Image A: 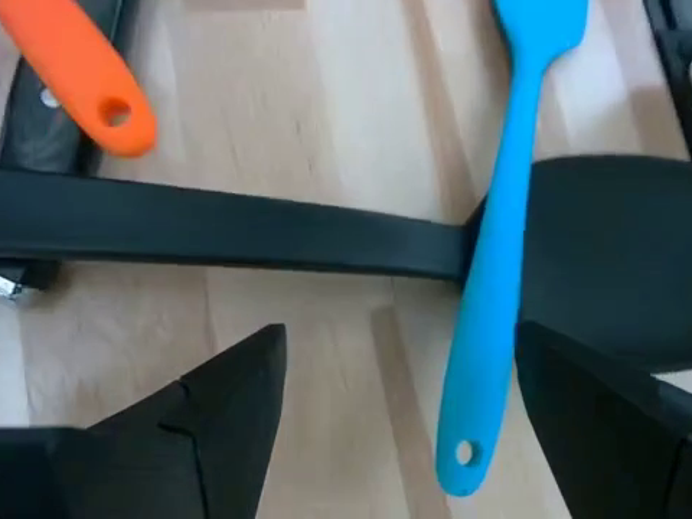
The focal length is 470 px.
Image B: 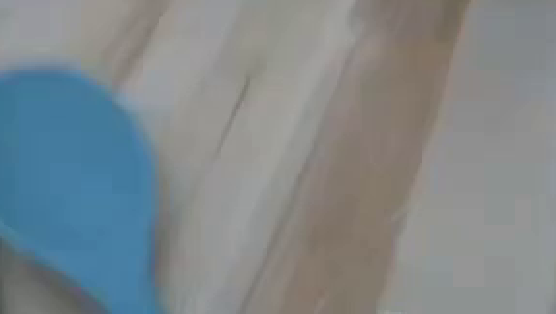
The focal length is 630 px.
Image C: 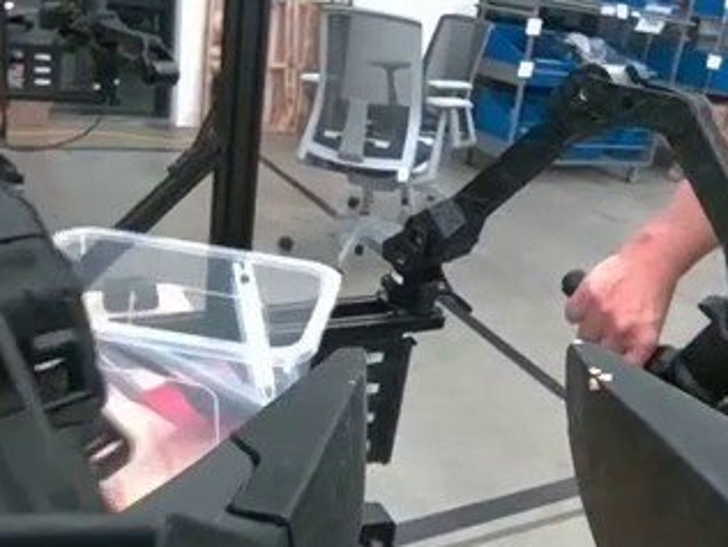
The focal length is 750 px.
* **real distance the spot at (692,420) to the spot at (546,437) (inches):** 93.3
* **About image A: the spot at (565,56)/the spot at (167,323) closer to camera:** spot at (167,323)
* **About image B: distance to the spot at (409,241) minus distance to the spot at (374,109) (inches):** -1.6
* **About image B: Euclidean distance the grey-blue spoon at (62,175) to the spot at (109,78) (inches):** 2.6
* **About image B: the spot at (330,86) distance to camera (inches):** 9.5
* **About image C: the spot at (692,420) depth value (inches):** 3.0
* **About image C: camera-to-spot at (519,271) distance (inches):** 142.4
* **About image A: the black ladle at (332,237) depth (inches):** 4.7
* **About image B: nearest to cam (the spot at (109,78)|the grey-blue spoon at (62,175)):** grey-blue spoon at (62,175)
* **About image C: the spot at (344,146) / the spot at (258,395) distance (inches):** 104.8
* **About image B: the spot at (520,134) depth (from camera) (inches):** 9.0
